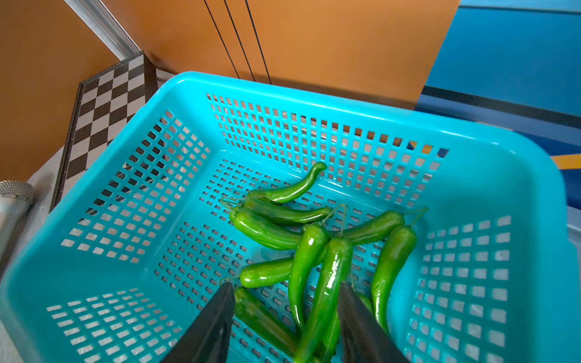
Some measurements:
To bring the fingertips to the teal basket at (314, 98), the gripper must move 3 cm right, 7 cm up and 13 cm forward.
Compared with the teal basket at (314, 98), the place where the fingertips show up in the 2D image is lower.
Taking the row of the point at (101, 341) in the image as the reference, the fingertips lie above it.
